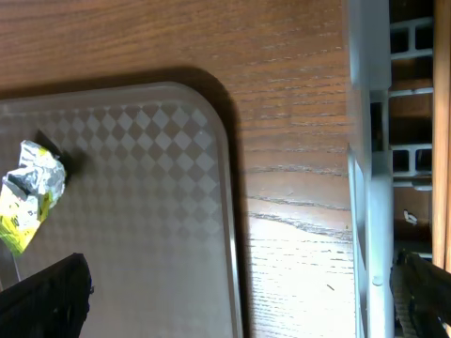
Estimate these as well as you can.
Aligning the TCP with the wrapper requires a shift to the left.
Ignoring sideways offset, the wrapper is ahead of the fingertips along the approach axis by 17.3 cm.
